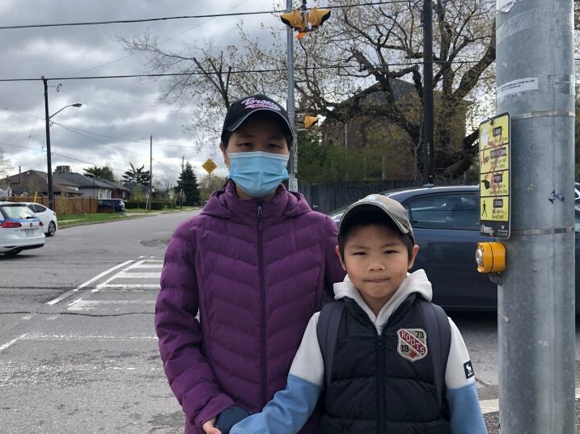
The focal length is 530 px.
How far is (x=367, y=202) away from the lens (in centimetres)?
168

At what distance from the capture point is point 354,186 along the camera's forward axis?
2011 cm

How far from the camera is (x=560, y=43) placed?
6.78ft

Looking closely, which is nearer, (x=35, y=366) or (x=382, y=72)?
(x=35, y=366)

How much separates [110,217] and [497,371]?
128ft

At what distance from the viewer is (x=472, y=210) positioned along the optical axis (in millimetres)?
6165

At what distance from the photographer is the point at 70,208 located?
54.1 meters

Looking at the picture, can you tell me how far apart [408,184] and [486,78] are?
15.8 ft

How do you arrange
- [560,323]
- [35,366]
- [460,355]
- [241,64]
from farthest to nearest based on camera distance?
[241,64] → [35,366] → [560,323] → [460,355]

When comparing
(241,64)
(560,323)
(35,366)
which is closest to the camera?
(560,323)

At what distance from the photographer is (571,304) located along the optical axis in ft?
6.84

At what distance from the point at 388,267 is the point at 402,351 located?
259 mm

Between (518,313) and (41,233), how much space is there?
14.4 m

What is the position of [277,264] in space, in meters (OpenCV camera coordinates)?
(-0.04, 0.16, 1.72)

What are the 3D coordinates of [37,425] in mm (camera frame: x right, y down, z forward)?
(-1841, 1522, 3821)

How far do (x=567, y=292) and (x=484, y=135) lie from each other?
2.44ft

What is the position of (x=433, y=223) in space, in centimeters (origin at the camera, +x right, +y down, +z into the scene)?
(168, 8, 620)

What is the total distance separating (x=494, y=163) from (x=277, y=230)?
1048mm

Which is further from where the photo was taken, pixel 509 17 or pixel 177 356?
pixel 509 17

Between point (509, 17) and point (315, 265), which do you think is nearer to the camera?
point (315, 265)

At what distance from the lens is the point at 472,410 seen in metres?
1.58

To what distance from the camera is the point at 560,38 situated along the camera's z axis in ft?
6.78

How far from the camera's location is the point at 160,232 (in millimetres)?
24682
